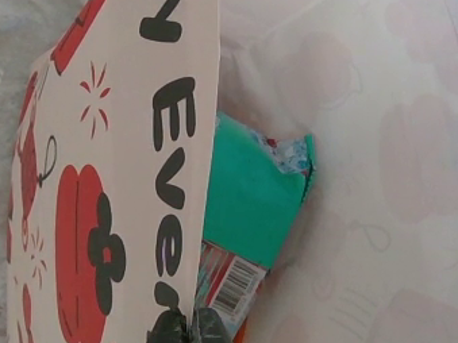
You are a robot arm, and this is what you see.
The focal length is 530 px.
<question>If a loop walks image rows from top to bottom, which of the barcode @ column 230, row 289 or the teal packet @ column 253, row 195 does it hit last? Format: JSON</question>
<answer>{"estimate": "the barcode"}</answer>
<question>With y measured upward from the image's bottom edge, which of the barcode @ column 230, row 289 or the teal packet @ column 253, row 195 comes first when sorting by y descending? Format: JSON</question>
<answer>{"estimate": "the teal packet"}</answer>
